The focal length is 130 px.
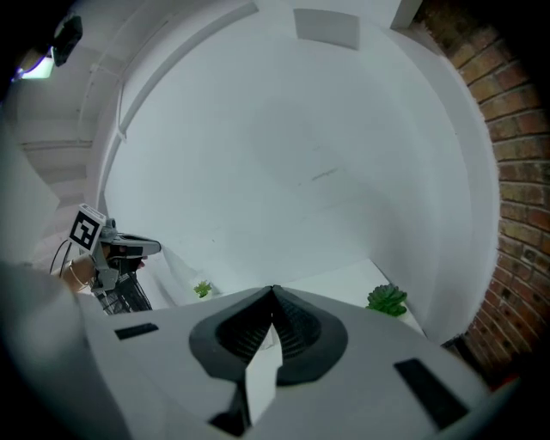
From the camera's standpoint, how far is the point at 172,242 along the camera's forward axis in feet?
1.866

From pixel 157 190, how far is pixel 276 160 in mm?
623

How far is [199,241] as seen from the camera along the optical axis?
513mm

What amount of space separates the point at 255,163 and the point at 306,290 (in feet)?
1.410

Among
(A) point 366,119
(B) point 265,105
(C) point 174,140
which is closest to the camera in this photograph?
(A) point 366,119

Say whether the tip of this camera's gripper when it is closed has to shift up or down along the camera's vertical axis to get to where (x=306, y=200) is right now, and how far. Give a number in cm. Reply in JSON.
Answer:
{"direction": "up", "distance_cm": 11.5}

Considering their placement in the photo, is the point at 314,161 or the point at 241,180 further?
the point at 241,180

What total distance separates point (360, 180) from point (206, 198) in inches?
20.72

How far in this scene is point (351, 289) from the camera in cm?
28.9

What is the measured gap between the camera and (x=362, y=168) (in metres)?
0.320

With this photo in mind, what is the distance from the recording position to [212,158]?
42.0cm

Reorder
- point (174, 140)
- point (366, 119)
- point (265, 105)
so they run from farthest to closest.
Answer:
point (174, 140), point (265, 105), point (366, 119)

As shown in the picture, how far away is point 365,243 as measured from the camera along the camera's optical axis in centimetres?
35.8

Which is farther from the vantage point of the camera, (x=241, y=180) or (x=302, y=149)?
(x=241, y=180)

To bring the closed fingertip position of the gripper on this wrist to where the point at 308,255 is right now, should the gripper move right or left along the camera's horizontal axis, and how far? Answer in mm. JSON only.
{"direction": "right", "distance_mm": 117}

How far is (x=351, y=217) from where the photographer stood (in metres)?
0.356

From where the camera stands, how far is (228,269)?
50.6cm

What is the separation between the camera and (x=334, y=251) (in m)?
0.388

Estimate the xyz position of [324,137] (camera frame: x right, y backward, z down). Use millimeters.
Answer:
(144, -326, -246)

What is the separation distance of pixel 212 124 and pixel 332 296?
684mm

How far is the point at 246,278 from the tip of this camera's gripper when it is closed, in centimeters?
43.9

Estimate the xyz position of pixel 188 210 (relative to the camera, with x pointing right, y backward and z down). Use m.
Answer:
(-0.366, -0.494, -0.049)

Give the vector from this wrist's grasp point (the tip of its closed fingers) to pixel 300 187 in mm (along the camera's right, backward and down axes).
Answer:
(83, -269, -153)

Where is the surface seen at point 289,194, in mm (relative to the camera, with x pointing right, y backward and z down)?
(44, -388, -81)

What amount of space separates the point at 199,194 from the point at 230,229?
0.190 m
